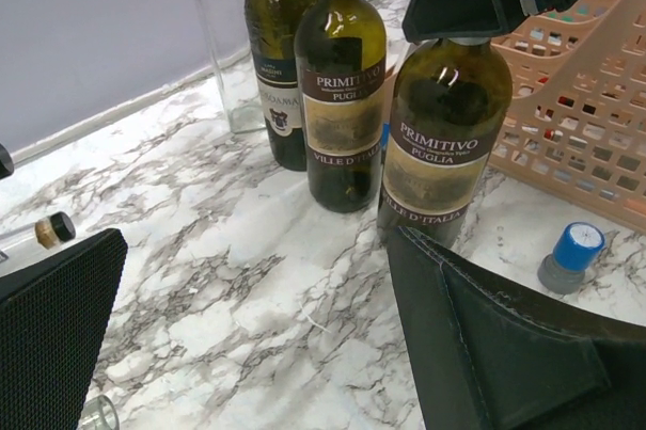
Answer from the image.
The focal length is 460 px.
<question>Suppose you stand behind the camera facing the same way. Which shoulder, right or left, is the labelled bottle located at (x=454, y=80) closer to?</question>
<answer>right</answer>
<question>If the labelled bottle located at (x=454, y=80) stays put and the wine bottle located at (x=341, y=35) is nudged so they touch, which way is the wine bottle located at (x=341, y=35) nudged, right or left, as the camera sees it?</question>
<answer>right</answer>
